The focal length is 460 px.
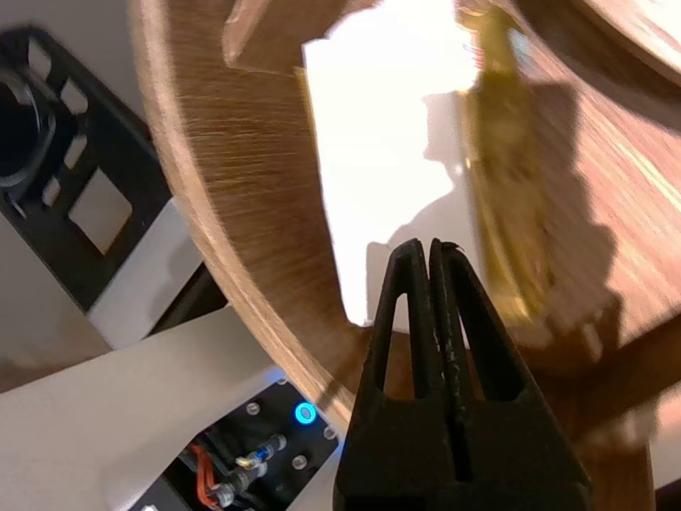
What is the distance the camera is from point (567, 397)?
0.774 ft

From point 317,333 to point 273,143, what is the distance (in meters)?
0.114

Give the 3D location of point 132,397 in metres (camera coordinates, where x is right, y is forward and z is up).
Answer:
(-0.084, 0.192, -0.058)

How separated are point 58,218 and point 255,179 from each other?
249 mm

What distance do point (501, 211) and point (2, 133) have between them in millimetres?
373

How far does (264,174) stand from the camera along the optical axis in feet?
0.841

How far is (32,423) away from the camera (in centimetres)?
16.3

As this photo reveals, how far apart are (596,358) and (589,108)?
0.135 m

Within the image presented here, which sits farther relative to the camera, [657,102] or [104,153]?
[104,153]

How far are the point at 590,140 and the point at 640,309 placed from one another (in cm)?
9.2

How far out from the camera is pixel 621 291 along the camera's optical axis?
0.229 metres

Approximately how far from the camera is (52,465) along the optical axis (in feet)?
0.517

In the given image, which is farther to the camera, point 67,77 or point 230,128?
point 67,77

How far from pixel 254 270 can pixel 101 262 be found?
222 millimetres

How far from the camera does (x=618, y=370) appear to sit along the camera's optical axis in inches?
8.79

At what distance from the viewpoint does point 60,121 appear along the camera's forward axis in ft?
1.256

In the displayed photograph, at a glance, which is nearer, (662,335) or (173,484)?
(662,335)

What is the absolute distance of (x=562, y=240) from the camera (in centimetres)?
23.8

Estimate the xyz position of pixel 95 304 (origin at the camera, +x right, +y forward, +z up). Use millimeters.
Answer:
(-200, 390, -40)

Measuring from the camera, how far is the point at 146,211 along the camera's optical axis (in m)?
0.367

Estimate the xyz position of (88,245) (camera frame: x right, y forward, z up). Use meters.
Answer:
(-0.207, 0.393, 0.009)
